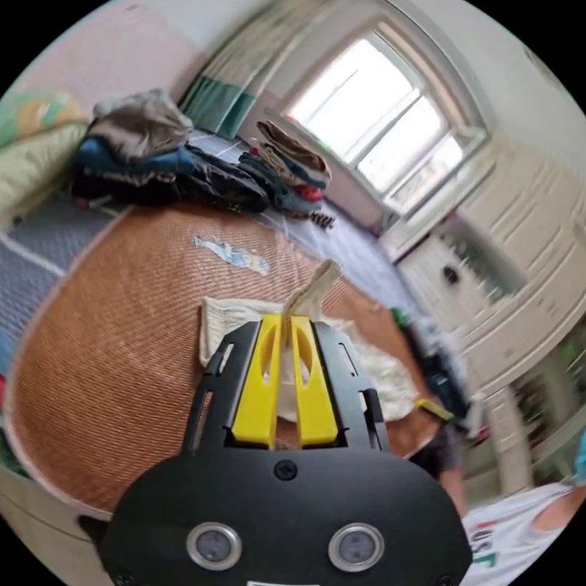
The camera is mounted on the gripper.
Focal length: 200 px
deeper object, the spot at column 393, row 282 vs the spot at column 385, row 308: spot at column 393, row 282
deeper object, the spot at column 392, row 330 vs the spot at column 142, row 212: spot at column 392, row 330
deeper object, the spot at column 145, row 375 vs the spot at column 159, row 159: spot at column 159, row 159
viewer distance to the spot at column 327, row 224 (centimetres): 144.9
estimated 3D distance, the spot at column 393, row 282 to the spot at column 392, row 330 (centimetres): 114.5
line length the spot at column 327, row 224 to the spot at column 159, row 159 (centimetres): 124.4
